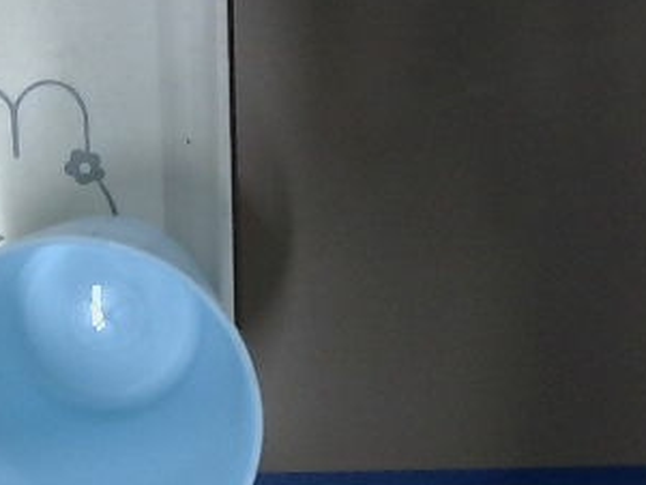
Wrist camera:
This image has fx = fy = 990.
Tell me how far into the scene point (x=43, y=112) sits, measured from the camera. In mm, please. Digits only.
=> 235
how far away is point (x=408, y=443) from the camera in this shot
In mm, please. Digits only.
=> 265
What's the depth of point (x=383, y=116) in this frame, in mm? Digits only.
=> 245
